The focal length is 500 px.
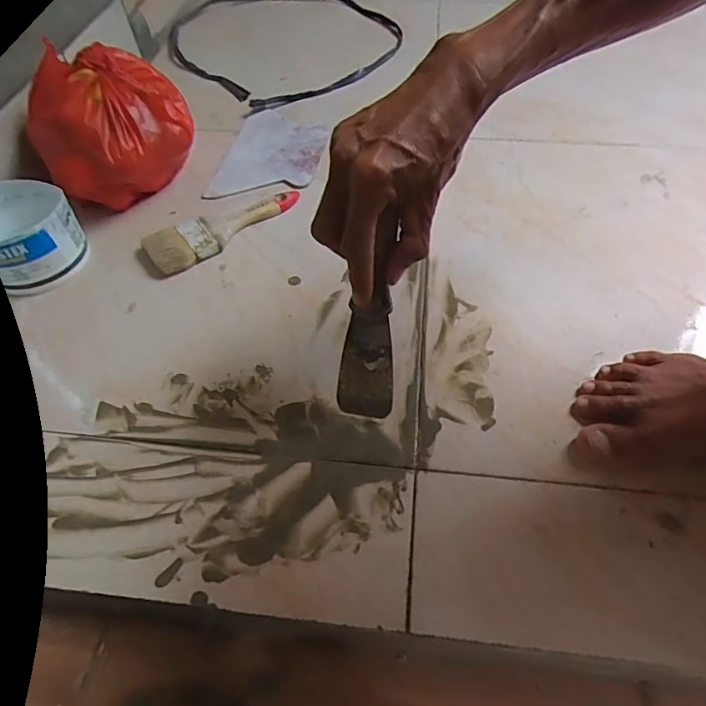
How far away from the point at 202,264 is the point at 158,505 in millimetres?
271

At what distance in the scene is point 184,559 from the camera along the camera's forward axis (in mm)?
372

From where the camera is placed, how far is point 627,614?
341 mm

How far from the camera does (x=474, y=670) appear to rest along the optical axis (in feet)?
1.192

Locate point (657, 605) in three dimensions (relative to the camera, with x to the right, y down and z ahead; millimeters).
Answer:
(209, 174, 345)

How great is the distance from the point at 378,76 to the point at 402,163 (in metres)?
0.608

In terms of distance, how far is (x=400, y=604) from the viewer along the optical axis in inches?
13.82

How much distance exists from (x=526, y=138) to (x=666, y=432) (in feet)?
1.541

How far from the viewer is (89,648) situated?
37.6cm

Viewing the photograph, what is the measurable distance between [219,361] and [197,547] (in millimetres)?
171

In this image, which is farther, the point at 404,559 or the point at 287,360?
the point at 287,360

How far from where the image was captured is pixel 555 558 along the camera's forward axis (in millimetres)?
367

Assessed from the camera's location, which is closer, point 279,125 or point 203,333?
point 203,333

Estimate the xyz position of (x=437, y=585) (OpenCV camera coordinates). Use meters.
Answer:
(0.061, 0.166, 0.359)

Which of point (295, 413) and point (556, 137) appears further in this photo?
point (556, 137)

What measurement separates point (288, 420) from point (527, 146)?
518mm

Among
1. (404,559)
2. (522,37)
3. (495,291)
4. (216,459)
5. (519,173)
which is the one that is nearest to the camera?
(522,37)

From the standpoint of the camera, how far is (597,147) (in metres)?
0.689

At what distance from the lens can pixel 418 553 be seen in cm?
37.2

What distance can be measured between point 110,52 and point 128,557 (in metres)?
0.534

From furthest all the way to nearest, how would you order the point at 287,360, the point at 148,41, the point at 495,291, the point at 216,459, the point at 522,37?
the point at 148,41 → the point at 495,291 → the point at 287,360 → the point at 216,459 → the point at 522,37

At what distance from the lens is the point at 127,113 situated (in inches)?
21.80

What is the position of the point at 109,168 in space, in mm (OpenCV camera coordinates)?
(-269, -205, 556)
